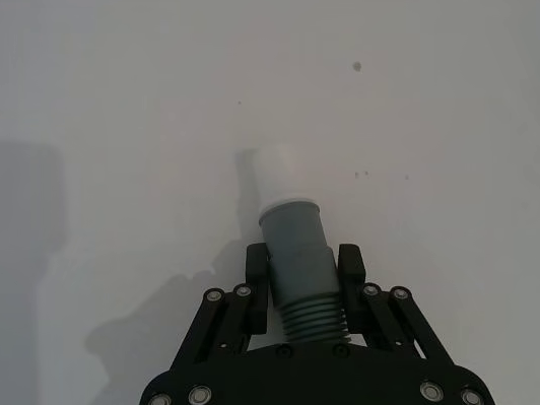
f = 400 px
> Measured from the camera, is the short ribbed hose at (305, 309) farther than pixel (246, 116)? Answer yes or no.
No.
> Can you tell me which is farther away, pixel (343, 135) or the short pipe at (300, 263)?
Pixel (343, 135).
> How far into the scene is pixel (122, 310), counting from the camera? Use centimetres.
16.4 centimetres.
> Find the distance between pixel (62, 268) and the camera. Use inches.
6.5 inches.
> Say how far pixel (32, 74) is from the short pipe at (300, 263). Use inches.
6.1 inches.
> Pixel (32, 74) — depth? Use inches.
7.7 inches.
